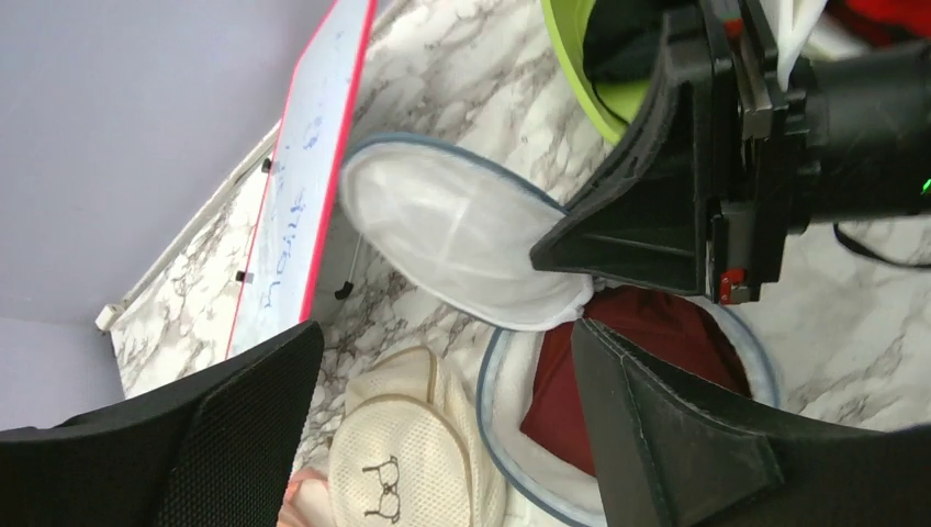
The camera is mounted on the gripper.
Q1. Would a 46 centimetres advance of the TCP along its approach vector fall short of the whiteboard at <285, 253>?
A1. no

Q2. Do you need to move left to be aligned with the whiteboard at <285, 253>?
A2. yes

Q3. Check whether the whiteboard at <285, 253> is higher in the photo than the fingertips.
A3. yes

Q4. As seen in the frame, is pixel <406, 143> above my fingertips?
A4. yes

